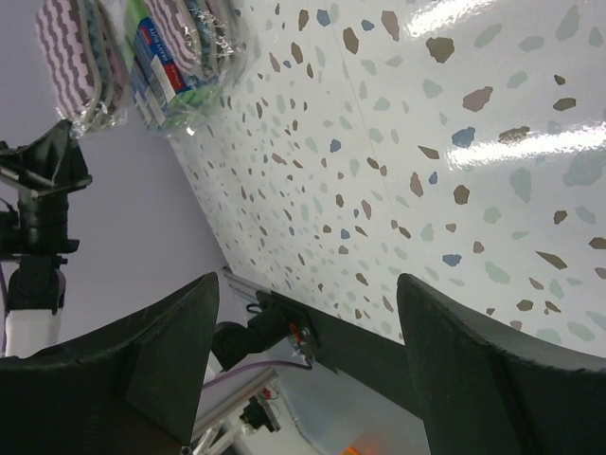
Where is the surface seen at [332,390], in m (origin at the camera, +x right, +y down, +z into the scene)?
(0.041, 0.285, 0.676)

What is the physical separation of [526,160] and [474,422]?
18.5cm

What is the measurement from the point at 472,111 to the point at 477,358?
19.4 cm

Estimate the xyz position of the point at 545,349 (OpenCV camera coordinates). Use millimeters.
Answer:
(45, 22, 71)

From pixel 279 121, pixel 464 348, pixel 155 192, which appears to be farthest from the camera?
pixel 155 192

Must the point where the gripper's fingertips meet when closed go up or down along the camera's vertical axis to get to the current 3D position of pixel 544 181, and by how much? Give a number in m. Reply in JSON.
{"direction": "up", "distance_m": 0.048}

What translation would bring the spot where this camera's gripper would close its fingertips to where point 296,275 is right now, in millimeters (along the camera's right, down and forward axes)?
(-20, 47, 425)

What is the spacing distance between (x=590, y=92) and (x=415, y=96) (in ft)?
0.34

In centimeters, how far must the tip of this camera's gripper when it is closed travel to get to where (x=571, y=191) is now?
16.0

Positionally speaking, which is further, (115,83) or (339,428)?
(339,428)

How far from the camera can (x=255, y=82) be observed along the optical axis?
40.9 cm

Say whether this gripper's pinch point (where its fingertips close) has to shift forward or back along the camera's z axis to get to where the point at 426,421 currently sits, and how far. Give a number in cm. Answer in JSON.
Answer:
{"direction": "back", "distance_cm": 4.1}

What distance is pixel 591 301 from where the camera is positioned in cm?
22.3

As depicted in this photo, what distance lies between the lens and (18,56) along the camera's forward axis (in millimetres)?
682

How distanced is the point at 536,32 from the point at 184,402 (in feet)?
0.73

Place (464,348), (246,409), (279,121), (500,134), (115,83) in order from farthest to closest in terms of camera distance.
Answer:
(246,409) > (115,83) > (279,121) > (500,134) > (464,348)

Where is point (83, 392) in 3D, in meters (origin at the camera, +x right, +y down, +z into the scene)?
(-0.036, 0.025, 0.059)

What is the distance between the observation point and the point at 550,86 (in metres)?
0.19

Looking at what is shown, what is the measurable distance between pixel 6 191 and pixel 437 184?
0.76m

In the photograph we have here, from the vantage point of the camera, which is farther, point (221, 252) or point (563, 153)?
point (221, 252)

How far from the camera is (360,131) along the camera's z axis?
314 millimetres

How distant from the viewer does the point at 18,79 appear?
68.4 cm

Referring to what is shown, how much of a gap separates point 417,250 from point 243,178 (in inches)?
12.52

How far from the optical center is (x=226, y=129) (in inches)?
20.68

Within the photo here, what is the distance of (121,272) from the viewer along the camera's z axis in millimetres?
796

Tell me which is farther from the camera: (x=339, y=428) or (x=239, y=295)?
(x=239, y=295)

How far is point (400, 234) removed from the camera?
336mm
